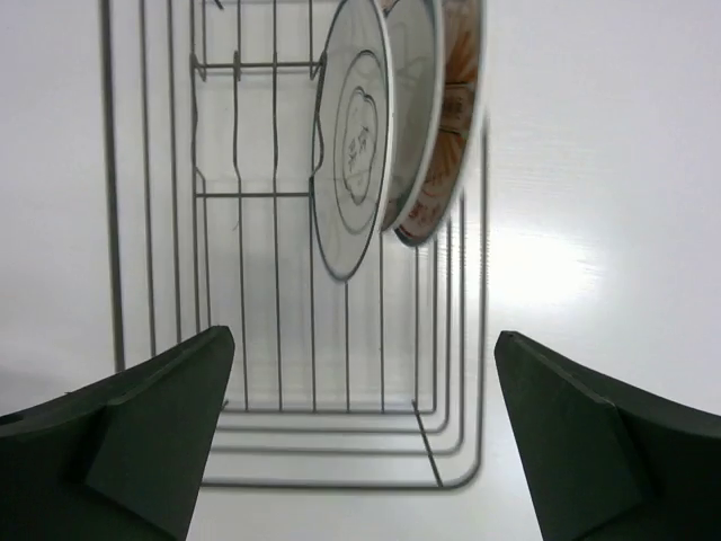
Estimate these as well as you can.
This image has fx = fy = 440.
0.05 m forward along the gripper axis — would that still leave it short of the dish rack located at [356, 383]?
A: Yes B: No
A
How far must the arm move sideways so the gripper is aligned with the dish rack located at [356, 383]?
0.007 m left
